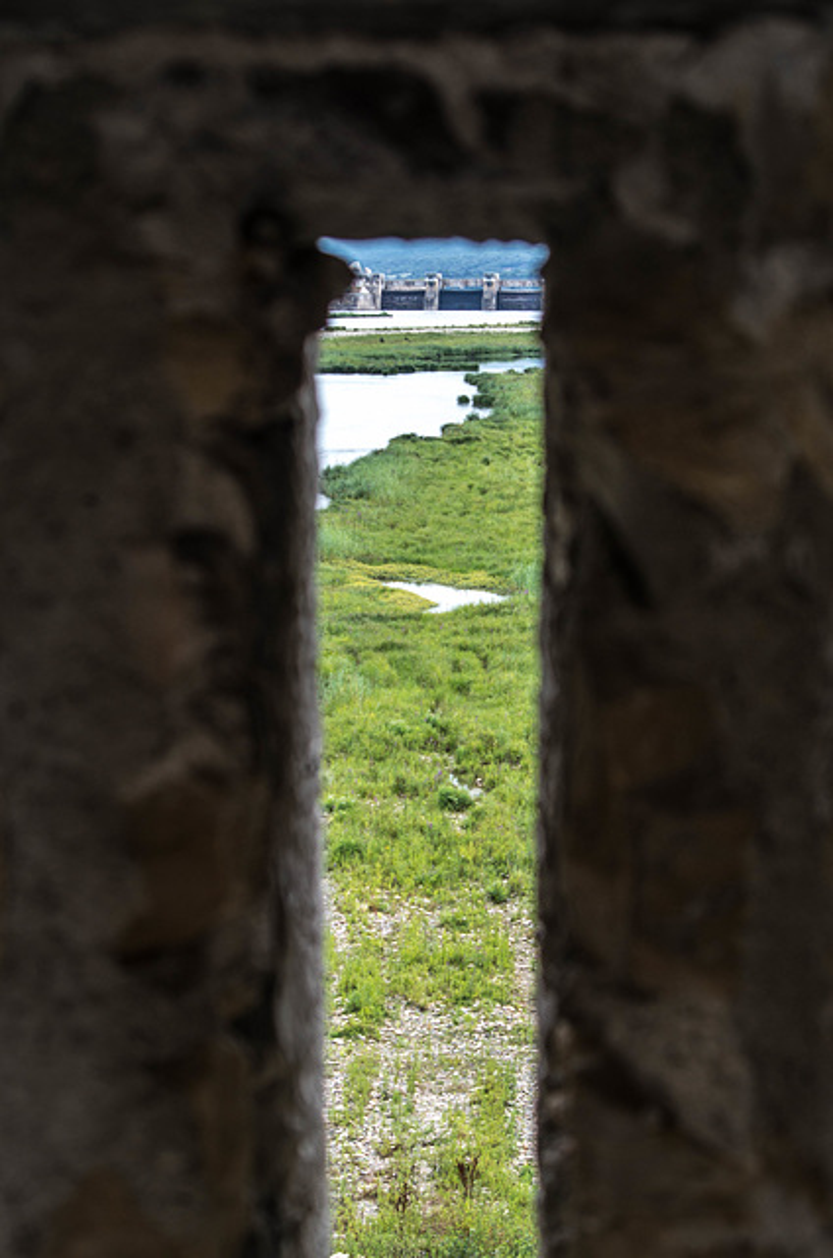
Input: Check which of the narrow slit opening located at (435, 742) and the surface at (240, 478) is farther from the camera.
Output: narrow slit opening located at (435, 742)
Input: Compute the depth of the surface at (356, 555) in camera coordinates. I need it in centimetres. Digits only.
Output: 162.6
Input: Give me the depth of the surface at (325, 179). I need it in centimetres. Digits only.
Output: 83.1
